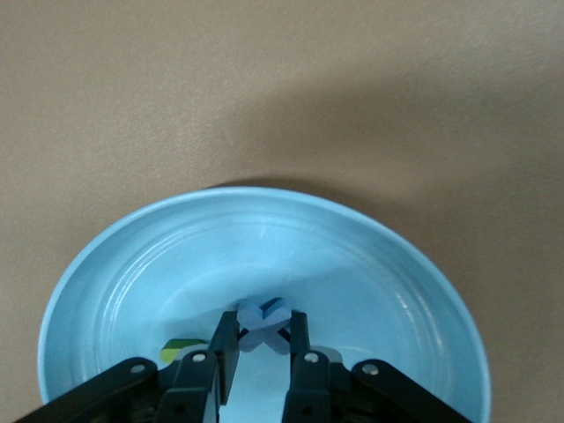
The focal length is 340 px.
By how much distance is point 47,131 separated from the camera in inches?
6.07

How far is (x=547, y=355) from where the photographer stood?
16.1 centimetres

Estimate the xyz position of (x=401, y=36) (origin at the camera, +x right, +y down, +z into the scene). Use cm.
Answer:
(4.6, -7.0, 13.3)

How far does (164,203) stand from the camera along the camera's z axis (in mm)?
128

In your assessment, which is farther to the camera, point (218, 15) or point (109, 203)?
point (109, 203)

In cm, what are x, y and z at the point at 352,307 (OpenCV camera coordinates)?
(3.1, 4.3, 15.8)

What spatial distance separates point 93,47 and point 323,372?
157 mm

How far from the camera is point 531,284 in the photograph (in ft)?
0.50

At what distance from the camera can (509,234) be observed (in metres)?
0.15

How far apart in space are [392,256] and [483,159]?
56mm

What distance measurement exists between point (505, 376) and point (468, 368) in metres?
0.04

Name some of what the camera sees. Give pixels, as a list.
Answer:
- green lowercase letter [167,354]

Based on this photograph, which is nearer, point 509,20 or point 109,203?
point 509,20

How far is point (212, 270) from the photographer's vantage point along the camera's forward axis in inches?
6.29

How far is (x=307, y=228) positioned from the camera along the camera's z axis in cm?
14.7

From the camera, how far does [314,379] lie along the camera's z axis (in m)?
0.10

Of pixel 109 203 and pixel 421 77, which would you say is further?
pixel 109 203

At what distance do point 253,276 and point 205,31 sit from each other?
0.11 metres
